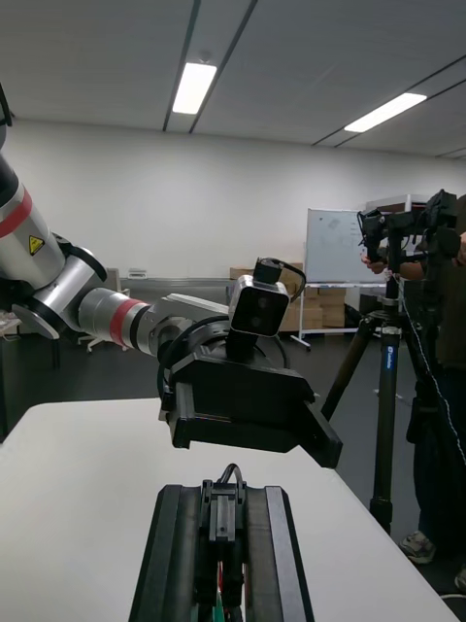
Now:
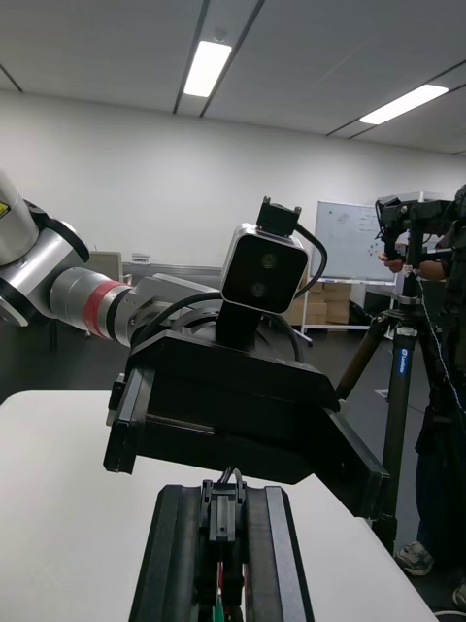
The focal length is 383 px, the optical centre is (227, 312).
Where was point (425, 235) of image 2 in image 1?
[404, 239]
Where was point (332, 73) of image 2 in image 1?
[314, 86]
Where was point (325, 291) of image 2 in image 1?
[320, 295]
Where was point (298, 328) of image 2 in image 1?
[296, 334]
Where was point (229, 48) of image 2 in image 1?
[214, 68]
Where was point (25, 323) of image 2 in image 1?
[57, 336]
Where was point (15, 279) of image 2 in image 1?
[48, 300]
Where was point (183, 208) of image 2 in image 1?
[177, 222]
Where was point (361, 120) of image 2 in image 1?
[346, 129]
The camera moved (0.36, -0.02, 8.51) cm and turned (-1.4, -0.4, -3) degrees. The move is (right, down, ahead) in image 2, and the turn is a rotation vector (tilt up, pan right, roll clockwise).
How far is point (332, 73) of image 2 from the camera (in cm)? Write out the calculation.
Match in image 1: (314, 86)
Lens distortion: small
Without the rotation = (314, 86) rotated by (1.4, 0.4, 3) degrees = (330, 78)
Parallax in y = 78 - 73 = 5 px, too small to triangulate
Depth by eye ~ 352.8 cm
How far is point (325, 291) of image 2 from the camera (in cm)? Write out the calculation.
Match in image 1: (320, 295)
Lens distortion: small
Without the rotation = (320, 295) rotated by (1.4, 0.4, 3) degrees = (324, 291)
Parallax in x = 324 - 325 = -1 px, too small to triangulate
Depth by eye ~ 477.3 cm
